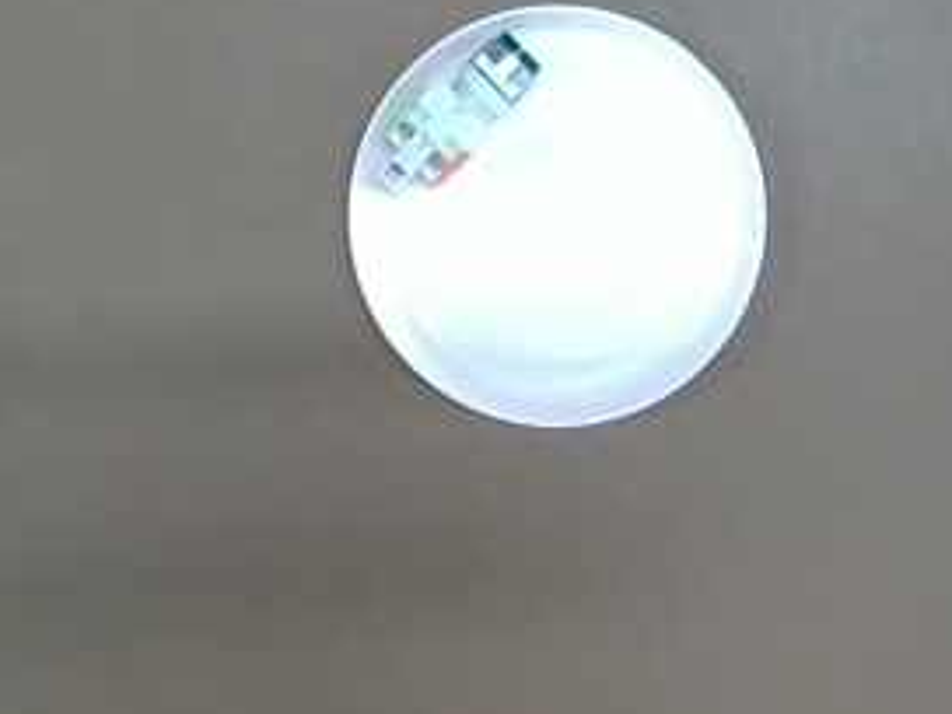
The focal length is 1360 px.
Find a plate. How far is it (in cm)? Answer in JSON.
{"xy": [572, 271], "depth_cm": 61.5}
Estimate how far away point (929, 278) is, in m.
0.61
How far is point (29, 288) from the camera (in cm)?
62.7
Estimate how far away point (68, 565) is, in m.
0.65
